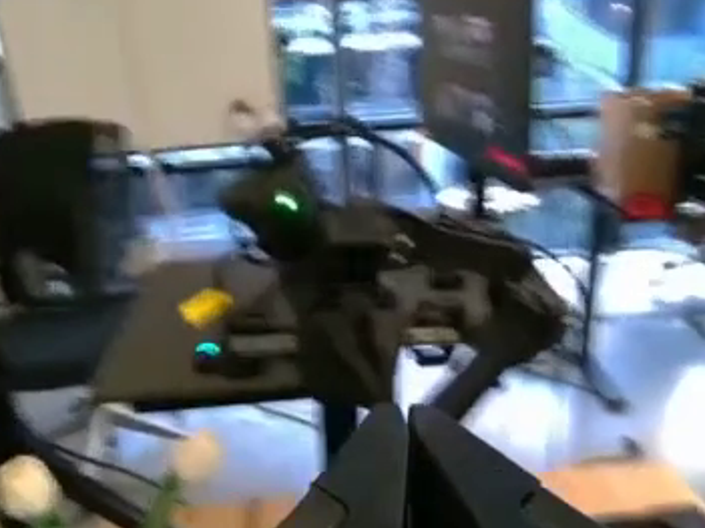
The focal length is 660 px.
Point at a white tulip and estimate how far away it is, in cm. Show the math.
Location: (25, 486)
Endpoints: (9, 460), (39, 519)
Size in the image = √((39 - 9)² + (519 - 460)²) = 66 px
Real size ≈ 4.2 cm
Depth = focal length × real size / size in the image = 660 × 4.2 / 66 = 42.0 cm
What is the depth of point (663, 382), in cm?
262.7
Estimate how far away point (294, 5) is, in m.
2.864
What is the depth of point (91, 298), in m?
2.223
